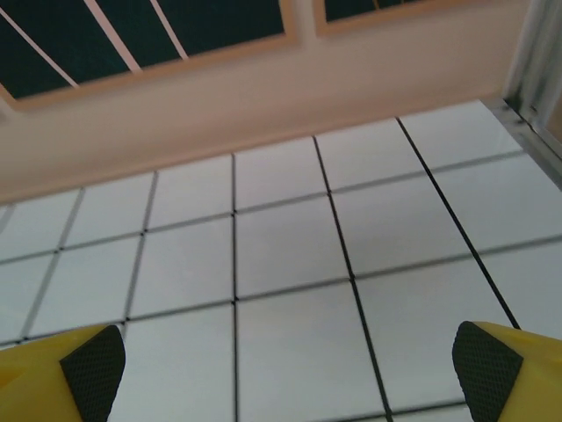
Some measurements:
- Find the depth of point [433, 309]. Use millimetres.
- It's roughly 253mm from the lens.
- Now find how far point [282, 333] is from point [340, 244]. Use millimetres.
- I'd say 92mm.
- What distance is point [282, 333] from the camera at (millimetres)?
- 264mm from the camera.
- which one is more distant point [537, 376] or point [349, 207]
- Point [349, 207] is deeper.
